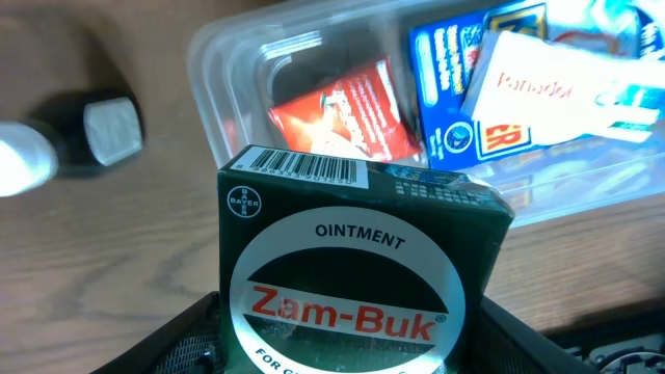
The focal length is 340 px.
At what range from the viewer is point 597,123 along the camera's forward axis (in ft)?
0.699

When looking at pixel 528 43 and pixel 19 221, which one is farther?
pixel 19 221

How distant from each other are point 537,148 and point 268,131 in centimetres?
20.0

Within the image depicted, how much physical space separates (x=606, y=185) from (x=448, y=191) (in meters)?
0.287

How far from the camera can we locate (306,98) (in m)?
0.212

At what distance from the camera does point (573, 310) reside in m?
0.336

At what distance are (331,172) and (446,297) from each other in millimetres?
38

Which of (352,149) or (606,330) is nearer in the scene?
(352,149)

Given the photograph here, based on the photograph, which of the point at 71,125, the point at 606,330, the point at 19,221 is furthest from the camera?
the point at 606,330

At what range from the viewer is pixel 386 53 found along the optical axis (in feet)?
0.793

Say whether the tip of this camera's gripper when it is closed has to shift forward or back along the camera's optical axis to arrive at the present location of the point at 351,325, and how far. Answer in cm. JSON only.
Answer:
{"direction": "back", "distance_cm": 1.7}

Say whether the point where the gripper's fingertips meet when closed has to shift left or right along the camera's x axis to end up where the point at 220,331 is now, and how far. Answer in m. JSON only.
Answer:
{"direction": "left", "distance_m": 0.028}

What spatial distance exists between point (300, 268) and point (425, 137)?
183mm

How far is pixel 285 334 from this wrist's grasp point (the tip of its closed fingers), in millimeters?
19

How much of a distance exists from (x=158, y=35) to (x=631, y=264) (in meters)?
0.453

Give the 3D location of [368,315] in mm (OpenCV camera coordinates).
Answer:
(8, 29, 77)

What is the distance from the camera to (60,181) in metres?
0.260

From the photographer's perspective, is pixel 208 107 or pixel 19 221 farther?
pixel 19 221

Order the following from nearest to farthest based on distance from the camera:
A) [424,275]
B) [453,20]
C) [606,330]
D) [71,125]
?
[424,275]
[71,125]
[453,20]
[606,330]

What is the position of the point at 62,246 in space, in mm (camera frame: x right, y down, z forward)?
(-227, 49, 279)

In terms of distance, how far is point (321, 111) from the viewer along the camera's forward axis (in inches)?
8.43

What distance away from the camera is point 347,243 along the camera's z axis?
0.235ft

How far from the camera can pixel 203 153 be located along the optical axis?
0.849 feet

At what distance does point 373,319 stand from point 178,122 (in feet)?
0.747

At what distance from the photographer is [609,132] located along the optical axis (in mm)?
218

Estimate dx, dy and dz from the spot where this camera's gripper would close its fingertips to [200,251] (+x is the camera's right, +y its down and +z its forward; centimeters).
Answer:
(-11.4, 2.1, 19.3)

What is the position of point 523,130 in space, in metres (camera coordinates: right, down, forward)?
(0.134, -0.041, 0.239)
